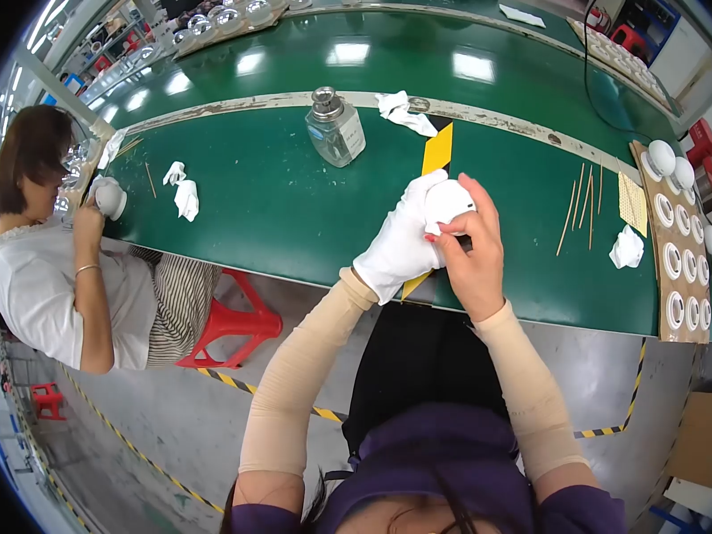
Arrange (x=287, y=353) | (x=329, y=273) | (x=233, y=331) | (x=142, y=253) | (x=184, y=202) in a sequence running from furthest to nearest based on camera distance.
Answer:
(x=233, y=331) > (x=142, y=253) > (x=184, y=202) > (x=329, y=273) > (x=287, y=353)

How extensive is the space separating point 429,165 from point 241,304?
1.123m

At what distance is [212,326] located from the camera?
29.85 inches

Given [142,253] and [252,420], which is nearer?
[252,420]

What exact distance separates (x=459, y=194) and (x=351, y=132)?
0.530 ft

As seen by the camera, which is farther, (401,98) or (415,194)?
(401,98)

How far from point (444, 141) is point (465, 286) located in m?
0.239

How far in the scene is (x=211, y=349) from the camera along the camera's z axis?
1.127 meters

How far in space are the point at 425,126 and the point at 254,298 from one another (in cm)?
85.6

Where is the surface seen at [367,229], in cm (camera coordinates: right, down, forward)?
(1.5, -4.9, 35.7)

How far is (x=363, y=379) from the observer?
0.510m

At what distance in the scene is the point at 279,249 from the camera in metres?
0.369

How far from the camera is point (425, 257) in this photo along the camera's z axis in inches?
11.14

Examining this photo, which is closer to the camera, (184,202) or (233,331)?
(184,202)

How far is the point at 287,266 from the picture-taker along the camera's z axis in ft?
1.186

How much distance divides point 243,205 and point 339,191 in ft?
0.498

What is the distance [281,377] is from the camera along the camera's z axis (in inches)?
11.11

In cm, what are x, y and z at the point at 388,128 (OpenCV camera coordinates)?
(4.7, -21.5, 38.5)

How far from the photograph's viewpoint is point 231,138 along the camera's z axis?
43.8 centimetres

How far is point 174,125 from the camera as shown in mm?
485

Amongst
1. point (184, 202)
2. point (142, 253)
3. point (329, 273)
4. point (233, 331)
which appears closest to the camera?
point (329, 273)

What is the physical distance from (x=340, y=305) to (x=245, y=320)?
29.29 inches

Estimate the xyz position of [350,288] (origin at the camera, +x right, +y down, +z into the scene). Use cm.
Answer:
(-0.5, 2.3, 29.0)
